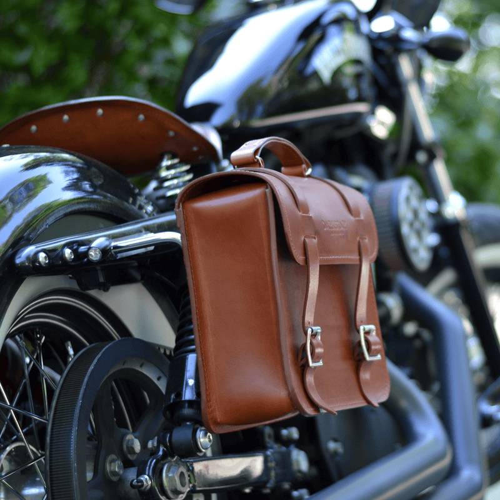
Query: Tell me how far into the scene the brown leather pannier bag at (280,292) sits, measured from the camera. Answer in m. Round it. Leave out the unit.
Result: 1.16
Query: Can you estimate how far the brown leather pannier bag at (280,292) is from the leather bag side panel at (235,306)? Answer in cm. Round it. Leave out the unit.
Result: 6
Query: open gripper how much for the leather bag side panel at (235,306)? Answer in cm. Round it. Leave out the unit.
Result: 10
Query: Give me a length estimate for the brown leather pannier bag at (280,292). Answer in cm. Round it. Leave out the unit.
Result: 34
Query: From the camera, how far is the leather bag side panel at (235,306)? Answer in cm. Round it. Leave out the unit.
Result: 118
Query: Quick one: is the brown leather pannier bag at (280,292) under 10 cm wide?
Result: No
